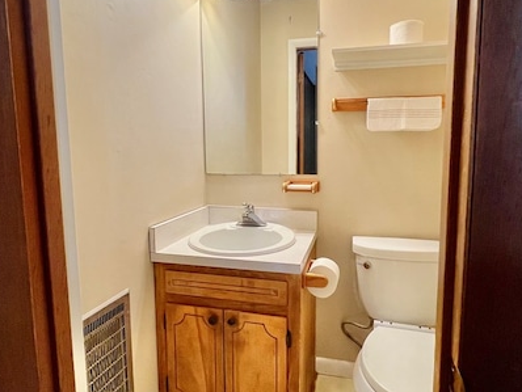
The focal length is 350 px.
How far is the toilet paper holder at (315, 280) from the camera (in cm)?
150.6
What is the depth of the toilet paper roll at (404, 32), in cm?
158.9
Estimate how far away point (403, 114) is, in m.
1.658
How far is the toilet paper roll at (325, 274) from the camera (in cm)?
152.6
